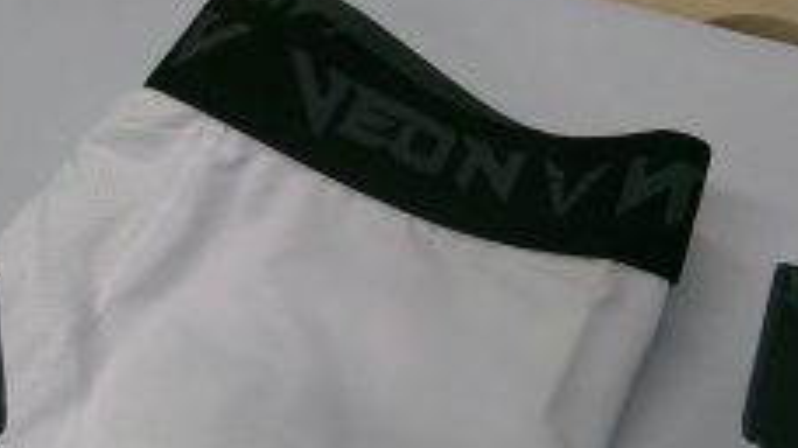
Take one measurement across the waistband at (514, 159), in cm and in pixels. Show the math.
Actual size ≈ 14.2 cm
Endpoints: (189, 28), (692, 232)
Size in the image = √((692 - 189)² + (232 - 28)²) = 543 px
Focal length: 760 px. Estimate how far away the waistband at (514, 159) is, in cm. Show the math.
Depth = focal length × actual size / size in the image = 760 × 14.2 / 543 = 19.9 cm
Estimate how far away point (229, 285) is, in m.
0.22
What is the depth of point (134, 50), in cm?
30.1
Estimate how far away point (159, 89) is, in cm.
22.3
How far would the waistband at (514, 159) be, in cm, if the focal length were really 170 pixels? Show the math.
Depth = focal length × actual size / size in the image = 170 × 14.2 / 543 = 4.4 cm
